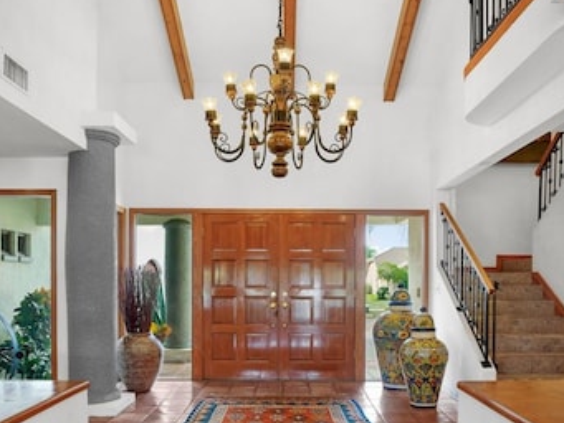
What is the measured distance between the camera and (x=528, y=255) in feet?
20.1

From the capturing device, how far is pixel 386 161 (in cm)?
630

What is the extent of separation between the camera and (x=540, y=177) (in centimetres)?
598

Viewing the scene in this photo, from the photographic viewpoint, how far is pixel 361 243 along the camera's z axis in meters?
6.23

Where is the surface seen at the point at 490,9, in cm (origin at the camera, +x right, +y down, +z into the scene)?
(154, -148, 402)

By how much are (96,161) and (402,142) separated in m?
3.41

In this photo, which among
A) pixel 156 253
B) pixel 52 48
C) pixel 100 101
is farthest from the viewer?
pixel 156 253

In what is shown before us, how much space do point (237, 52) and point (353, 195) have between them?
2036 mm

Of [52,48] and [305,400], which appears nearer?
[52,48]

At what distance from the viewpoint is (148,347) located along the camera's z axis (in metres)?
5.33

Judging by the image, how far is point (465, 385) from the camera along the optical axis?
90.4 inches

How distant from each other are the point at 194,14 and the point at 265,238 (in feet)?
8.12

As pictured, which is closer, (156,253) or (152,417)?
(152,417)

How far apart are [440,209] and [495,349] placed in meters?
1.83

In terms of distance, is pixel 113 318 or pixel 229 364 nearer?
pixel 113 318

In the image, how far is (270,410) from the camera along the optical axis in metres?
4.65

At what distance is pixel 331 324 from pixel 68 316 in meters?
2.87

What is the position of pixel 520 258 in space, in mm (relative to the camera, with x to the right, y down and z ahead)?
(2754, 551, 6096)

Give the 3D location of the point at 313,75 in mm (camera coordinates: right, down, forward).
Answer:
(367, -1547, 6287)

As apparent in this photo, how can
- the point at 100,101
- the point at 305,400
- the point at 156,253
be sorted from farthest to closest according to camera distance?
the point at 156,253
the point at 100,101
the point at 305,400

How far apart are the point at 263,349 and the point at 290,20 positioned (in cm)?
354

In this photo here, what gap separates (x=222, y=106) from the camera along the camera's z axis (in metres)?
6.32

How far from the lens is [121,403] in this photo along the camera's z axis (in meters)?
4.69
